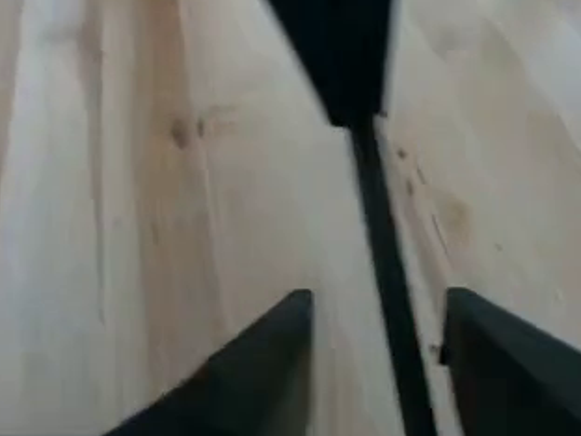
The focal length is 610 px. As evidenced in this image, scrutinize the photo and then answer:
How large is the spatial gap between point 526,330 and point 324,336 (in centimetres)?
14.2

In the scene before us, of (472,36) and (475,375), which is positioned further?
(472,36)

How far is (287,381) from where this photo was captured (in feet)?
0.240

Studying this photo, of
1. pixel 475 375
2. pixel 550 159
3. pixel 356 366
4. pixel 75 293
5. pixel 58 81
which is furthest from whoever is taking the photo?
pixel 58 81

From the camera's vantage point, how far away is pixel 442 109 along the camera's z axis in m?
0.296

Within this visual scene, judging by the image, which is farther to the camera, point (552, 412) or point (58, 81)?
point (58, 81)

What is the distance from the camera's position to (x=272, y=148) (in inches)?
11.10

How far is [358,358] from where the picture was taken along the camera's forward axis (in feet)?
0.711

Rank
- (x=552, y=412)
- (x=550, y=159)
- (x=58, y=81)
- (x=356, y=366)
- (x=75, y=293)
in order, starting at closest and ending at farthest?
(x=552, y=412)
(x=356, y=366)
(x=75, y=293)
(x=550, y=159)
(x=58, y=81)

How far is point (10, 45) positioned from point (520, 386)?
1.103 ft

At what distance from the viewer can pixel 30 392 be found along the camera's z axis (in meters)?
0.213

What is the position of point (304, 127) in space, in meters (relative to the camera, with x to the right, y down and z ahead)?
(0.007, -0.043, 0.289)

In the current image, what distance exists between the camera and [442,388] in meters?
0.209

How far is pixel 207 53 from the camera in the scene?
326 millimetres

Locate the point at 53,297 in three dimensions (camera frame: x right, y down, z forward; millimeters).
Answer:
(-90, 30, 236)

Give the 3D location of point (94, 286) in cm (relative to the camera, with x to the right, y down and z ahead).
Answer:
(-7.5, 2.6, 23.9)

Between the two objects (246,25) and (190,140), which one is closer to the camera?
(190,140)

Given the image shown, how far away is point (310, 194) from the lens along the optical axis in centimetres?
26.5

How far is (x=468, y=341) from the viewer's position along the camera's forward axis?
8.9 cm

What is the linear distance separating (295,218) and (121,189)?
7.8cm

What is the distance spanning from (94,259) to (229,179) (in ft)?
0.217

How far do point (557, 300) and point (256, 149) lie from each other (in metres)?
0.146

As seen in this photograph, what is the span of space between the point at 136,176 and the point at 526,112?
0.190m
